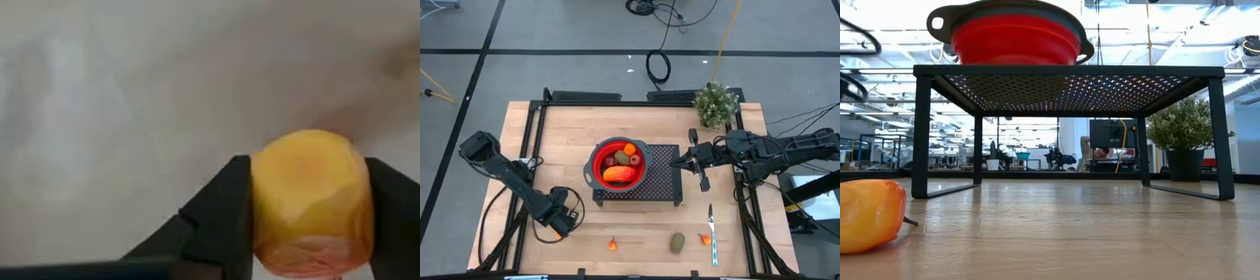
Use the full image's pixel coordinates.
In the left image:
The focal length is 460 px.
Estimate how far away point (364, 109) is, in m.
0.12
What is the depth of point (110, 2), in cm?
12.2
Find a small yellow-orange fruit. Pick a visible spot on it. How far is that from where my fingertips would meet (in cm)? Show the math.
Where the fingertips would meet: at (309, 173), depth ≈ 11.0 cm
Small yellow-orange fruit: at (309, 205), depth ≈ 8.6 cm
Ahead = object depth - fingertip depth = 8.6 - 11.0 = -2.4 cm
Right of the fingertips ≈ -0.2 cm
Down from the fingertips ≈ 0.2 cm
Total distance = sqrt(ahead^2 + right^2 + down^2) = sqrt((-2.4)^2 + (-0.2)^2 + 0.2^2) = 2.4 cm
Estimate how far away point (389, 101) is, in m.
0.12
